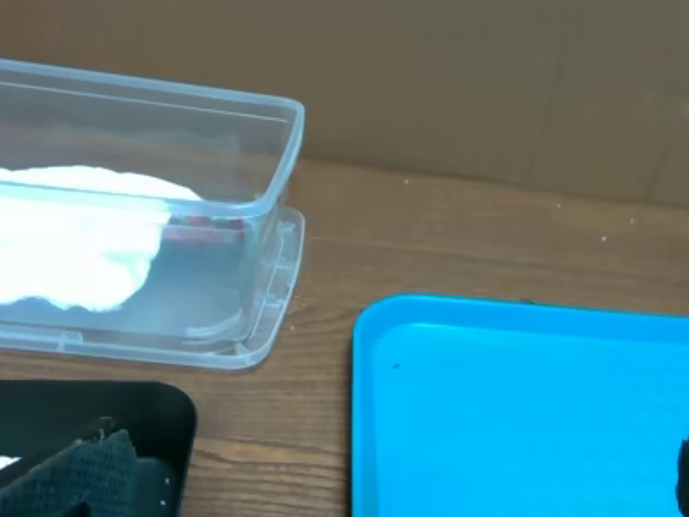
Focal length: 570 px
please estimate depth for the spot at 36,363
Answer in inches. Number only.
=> 13.1
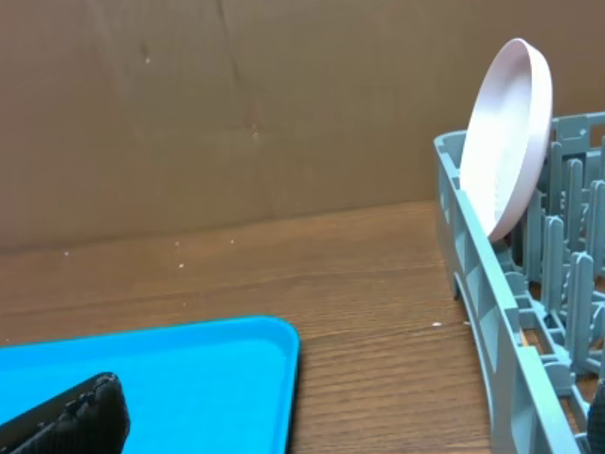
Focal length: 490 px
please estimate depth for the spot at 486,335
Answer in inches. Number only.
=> 11.0
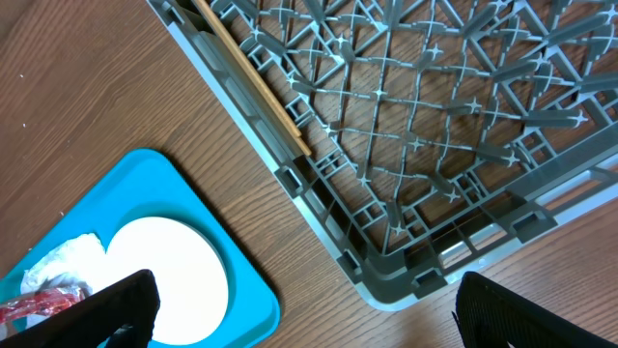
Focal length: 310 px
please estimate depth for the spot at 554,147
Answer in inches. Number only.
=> 12.3
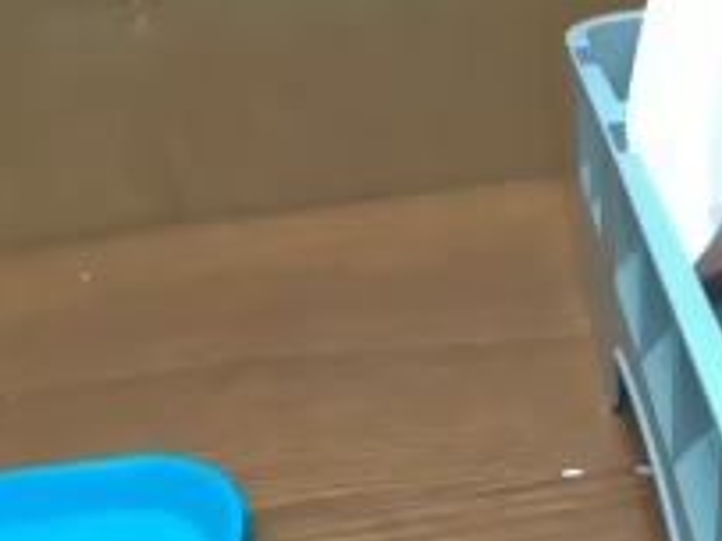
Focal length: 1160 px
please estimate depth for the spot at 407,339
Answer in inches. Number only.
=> 19.7
